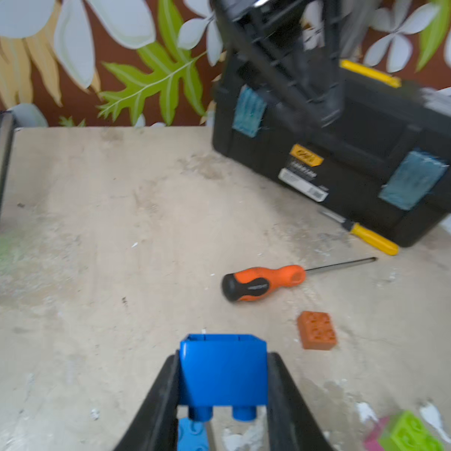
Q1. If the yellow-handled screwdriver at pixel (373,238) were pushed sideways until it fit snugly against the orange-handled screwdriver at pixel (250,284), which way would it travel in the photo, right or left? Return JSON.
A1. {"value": "left"}

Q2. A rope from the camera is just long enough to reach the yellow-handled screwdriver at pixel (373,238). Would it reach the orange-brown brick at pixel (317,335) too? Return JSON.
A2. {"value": "yes"}

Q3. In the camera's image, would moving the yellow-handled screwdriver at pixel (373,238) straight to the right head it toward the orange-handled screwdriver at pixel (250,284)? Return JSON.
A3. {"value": "no"}

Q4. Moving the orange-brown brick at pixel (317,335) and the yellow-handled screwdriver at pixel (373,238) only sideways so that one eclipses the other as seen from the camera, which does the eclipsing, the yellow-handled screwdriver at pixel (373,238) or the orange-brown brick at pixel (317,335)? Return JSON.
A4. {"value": "the orange-brown brick"}

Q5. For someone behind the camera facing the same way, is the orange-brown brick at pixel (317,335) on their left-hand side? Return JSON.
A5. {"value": "no"}

